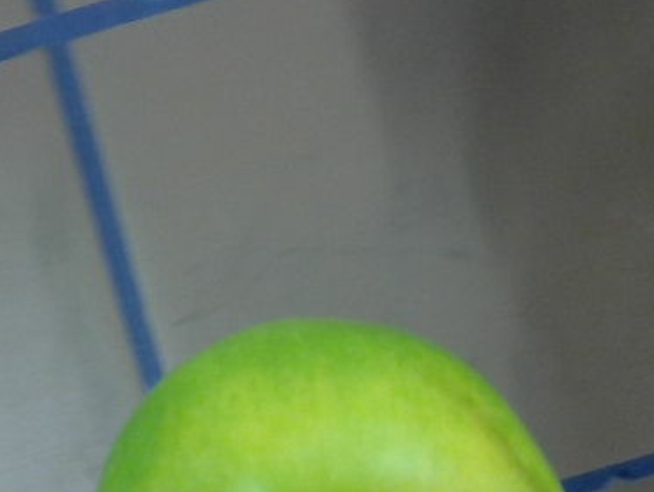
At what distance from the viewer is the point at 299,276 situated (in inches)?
12.85

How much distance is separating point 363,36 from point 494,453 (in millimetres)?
215

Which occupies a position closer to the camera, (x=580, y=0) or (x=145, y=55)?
(x=145, y=55)

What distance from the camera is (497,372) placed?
13.70 inches

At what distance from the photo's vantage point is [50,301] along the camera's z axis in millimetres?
310

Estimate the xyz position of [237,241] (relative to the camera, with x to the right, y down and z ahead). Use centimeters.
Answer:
(-3.5, -0.2, 32.0)

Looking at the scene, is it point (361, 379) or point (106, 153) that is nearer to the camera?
point (361, 379)

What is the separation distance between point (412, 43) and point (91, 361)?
0.175 metres

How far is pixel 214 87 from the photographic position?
30.9cm

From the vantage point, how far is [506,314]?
13.54 inches

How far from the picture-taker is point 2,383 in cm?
31.2

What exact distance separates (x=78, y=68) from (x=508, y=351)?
0.205m

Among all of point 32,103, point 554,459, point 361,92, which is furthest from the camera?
point 554,459

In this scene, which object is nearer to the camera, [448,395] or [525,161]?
[448,395]

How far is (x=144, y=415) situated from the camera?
5.64 inches

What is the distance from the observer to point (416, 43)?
32.0 cm

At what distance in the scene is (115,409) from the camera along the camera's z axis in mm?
322

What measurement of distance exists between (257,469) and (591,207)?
25.2cm

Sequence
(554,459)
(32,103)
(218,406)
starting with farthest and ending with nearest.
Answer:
(554,459)
(32,103)
(218,406)

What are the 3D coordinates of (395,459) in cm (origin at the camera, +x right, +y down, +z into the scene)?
(1.0, 3.2, 12.5)

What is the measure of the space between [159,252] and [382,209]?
0.089 meters

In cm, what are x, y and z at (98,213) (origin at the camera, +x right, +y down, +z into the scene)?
(-8.7, -1.3, 30.8)

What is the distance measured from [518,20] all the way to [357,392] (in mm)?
232
